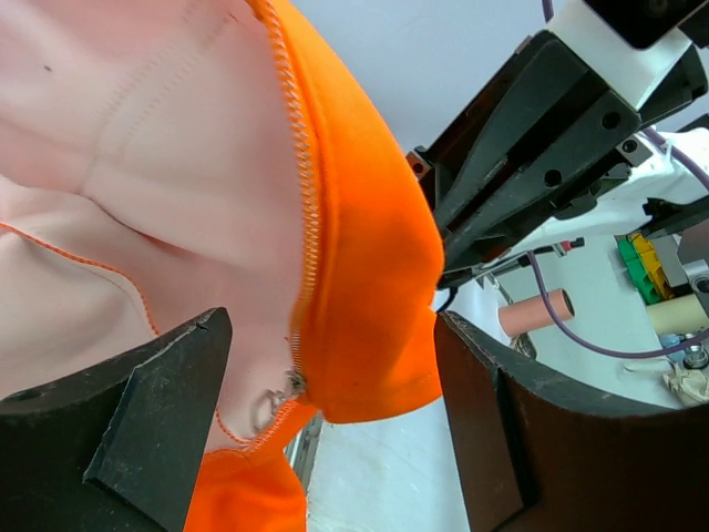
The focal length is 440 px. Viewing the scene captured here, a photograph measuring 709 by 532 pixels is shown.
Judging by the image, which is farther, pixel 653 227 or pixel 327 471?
pixel 653 227

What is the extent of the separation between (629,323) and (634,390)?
39.5cm

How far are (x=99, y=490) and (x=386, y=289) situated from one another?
4.24 inches

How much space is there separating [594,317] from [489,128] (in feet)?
8.247

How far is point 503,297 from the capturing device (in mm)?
987

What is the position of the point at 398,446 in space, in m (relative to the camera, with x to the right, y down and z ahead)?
(0.057, 0.192, 0.473)

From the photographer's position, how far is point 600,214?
0.470 meters

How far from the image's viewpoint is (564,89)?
0.623 ft

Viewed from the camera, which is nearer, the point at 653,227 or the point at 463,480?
the point at 463,480

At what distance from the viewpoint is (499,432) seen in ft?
0.284

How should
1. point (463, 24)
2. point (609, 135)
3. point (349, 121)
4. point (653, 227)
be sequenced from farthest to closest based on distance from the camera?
point (463, 24), point (653, 227), point (609, 135), point (349, 121)

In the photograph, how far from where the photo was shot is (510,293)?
1.044m

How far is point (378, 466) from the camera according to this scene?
434 millimetres

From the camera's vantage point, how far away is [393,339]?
170 mm

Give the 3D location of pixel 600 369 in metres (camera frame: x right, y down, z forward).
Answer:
(1.243, 0.484, 2.103)

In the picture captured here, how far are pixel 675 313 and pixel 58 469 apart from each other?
2.595m

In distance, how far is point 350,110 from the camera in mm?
137
